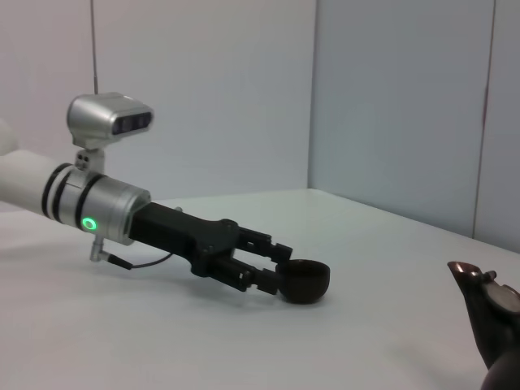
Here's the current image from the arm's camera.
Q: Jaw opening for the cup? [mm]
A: 46
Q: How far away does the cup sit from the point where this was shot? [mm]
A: 438
